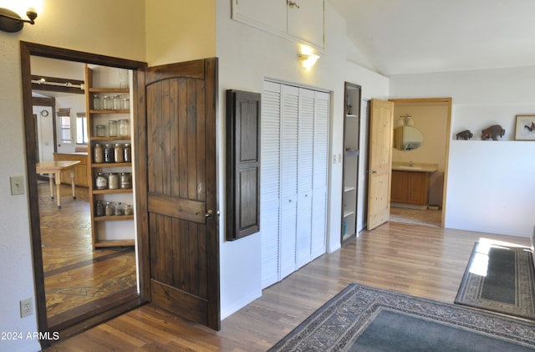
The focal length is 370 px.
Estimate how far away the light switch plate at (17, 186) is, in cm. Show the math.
Edge pixels: (17, 175), (17, 195)
True span ≈ 13.0 cm
Apparent span = 195 − 175 = 20 px
Depth = focal length × true span ÷ apparent span = 370 × 13.0 ÷ 20 = 240.5 cm
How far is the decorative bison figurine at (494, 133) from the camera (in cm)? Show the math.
Edge pixels: (481, 132), (505, 132)
True span ≈ 36.7 cm
Apparent span = 505 − 481 = 24 px
Depth = focal length × true span ÷ apparent span = 370 × 36.7 ÷ 24 = 565.8 cm
